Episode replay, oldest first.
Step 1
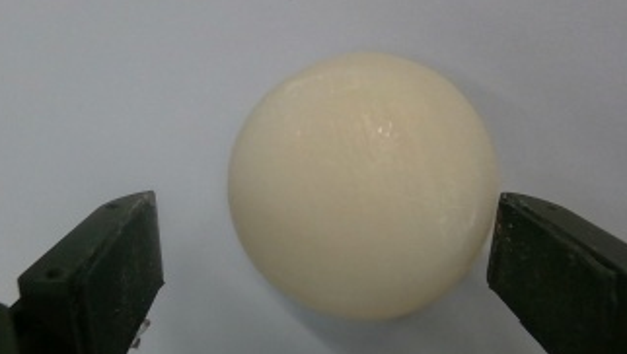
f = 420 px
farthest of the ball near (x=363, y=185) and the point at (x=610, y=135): point at (x=610, y=135)
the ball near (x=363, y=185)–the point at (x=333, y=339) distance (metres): 0.054
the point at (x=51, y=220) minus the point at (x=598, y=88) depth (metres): 0.027
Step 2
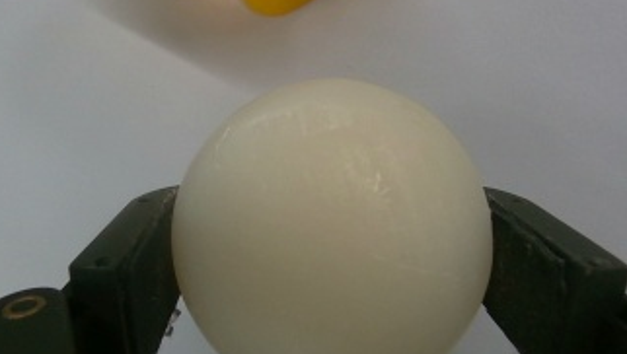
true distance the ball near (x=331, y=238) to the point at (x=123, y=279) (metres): 0.035
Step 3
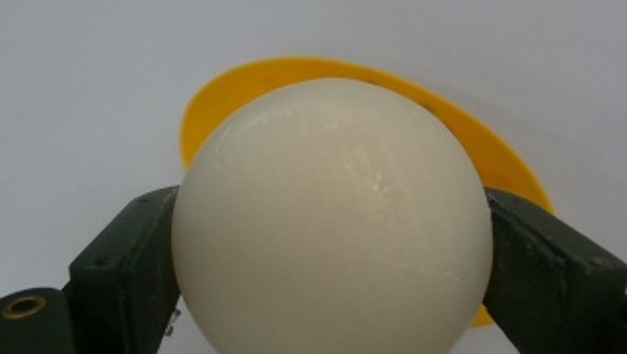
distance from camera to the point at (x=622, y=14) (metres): 0.193
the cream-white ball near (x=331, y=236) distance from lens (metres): 0.076
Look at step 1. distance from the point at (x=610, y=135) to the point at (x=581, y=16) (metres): 0.037
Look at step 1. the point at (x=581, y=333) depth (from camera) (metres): 0.071
